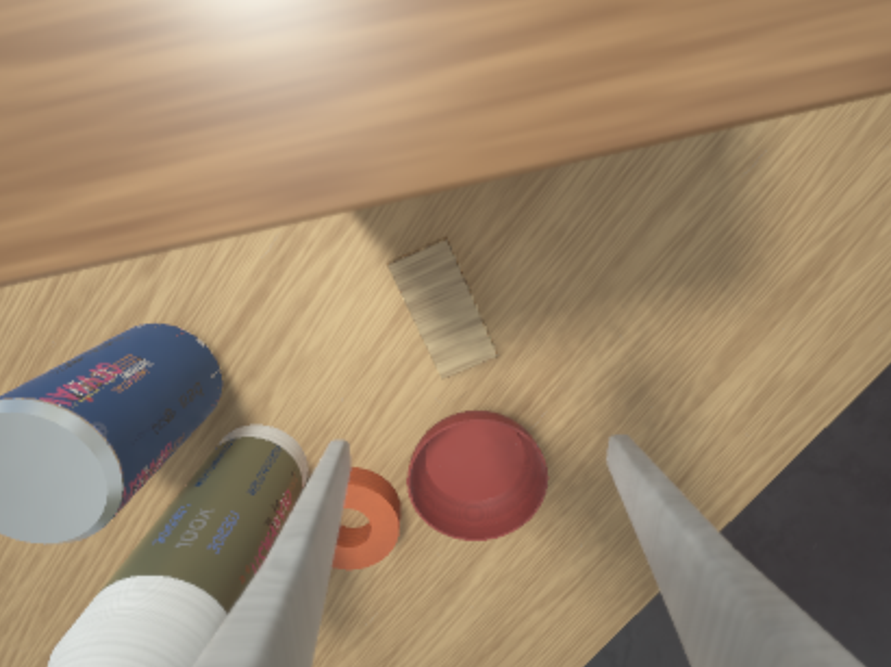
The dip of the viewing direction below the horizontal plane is 70°.
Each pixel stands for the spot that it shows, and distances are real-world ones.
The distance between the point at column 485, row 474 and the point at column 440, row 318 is 11.8 cm.
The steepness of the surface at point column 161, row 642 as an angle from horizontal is 66°.
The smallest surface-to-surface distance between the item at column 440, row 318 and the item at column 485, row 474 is 2.3 cm.
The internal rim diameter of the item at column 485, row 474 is 8.6 cm.
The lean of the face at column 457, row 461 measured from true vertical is 90°.
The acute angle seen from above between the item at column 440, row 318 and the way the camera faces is 22°.
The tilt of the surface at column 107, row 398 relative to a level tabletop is 90°.
